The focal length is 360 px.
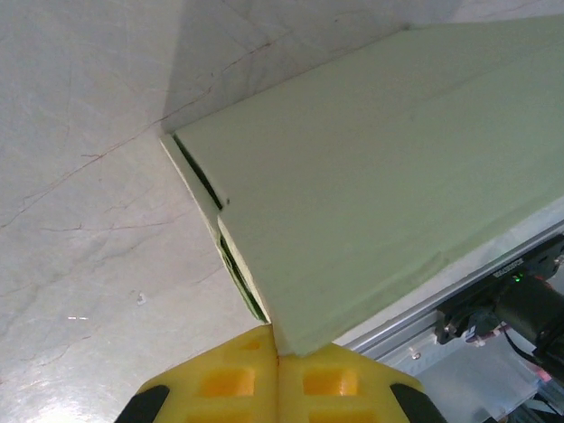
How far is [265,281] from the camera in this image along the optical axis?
0.257ft

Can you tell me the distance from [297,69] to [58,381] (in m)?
0.234

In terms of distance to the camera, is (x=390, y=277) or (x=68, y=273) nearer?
(x=390, y=277)

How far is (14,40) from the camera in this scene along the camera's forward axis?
0.129m

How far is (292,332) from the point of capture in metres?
0.072

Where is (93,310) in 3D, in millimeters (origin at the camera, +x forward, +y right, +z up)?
(201, -109, -57)

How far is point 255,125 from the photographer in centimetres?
14.1

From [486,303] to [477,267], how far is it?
0.058 m

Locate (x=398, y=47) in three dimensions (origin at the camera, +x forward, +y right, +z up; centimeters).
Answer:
(16.9, 5.5, 7.8)

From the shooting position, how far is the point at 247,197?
10.2 centimetres

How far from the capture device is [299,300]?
74mm

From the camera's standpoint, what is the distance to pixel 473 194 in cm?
8.4

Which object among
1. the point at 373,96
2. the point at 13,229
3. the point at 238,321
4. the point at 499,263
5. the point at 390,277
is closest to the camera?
the point at 390,277

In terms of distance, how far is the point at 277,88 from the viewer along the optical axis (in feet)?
0.583

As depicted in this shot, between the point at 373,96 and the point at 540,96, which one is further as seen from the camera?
the point at 373,96

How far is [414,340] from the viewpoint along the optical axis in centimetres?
40.4

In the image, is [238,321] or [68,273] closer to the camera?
[68,273]

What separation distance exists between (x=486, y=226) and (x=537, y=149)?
0.095 ft

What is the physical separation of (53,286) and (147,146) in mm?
91

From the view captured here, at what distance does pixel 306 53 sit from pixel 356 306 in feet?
0.492

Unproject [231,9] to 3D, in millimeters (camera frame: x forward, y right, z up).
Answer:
(157, -22, 90)

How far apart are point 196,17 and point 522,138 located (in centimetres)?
13.3

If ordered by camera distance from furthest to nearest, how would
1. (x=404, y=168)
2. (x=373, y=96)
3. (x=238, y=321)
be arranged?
(x=238, y=321), (x=373, y=96), (x=404, y=168)
